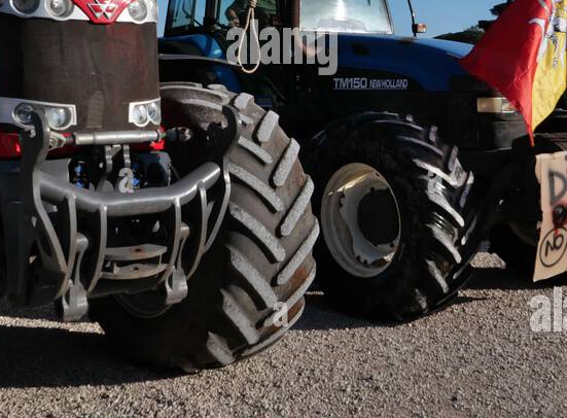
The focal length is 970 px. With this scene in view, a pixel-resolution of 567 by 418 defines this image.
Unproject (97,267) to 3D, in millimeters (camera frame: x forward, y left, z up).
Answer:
(3315, 628, -193)

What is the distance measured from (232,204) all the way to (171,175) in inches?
15.0

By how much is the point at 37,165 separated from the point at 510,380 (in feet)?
8.02

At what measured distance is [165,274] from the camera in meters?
3.60

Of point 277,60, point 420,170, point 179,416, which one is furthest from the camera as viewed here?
point 277,60

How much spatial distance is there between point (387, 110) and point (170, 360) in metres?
2.82

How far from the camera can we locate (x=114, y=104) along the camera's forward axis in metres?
3.53

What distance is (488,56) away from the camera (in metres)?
5.66

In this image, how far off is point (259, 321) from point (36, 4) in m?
1.63

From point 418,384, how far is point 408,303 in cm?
102

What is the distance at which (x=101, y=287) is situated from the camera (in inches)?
136

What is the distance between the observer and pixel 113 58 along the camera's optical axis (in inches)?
139

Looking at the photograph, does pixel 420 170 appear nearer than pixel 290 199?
No

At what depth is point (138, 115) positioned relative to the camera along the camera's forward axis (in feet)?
11.9

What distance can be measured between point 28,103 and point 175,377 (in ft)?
5.11

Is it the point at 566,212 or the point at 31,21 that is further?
the point at 566,212

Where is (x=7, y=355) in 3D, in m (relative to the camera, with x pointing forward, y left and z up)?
(4.66, 1.30, -0.68)

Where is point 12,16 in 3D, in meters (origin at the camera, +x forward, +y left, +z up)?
(3.34, 0.95, 0.67)

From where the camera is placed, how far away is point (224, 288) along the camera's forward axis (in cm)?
403

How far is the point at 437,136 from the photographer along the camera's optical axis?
559 centimetres

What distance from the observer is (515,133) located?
242 inches

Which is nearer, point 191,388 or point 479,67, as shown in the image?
point 191,388

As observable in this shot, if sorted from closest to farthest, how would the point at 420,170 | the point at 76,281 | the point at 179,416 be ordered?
the point at 76,281, the point at 179,416, the point at 420,170
